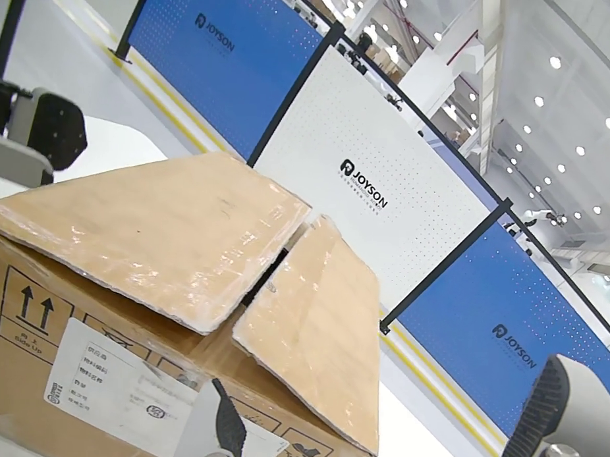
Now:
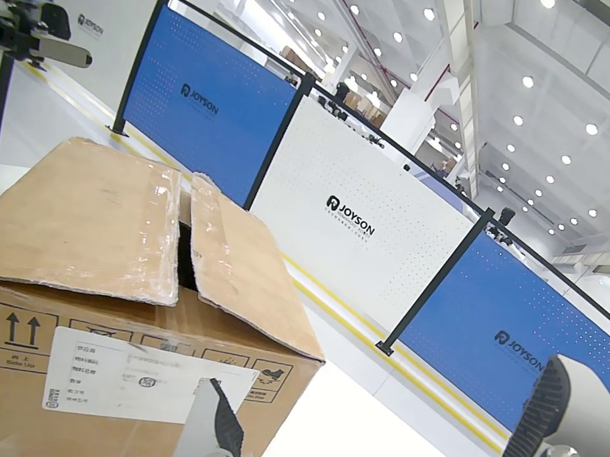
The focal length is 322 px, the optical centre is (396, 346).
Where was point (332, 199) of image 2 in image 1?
[346, 163]
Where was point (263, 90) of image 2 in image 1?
[285, 31]
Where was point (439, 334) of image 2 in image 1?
[436, 317]
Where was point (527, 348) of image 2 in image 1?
[522, 344]
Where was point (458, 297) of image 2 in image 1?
[461, 283]
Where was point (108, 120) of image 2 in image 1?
[110, 42]
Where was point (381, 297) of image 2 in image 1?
[384, 272]
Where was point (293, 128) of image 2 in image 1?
[313, 79]
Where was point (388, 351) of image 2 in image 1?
[385, 330]
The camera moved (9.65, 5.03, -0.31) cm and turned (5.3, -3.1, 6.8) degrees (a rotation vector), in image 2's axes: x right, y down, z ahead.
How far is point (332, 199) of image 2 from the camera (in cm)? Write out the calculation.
Match in image 1: (346, 163)
Lens distortion: too large to triangulate
Estimated depth ≈ 218.6 cm
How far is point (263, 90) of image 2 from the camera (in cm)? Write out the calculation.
Match in image 1: (285, 31)
Lens distortion: too large to triangulate
Estimated depth ≈ 203.6 cm
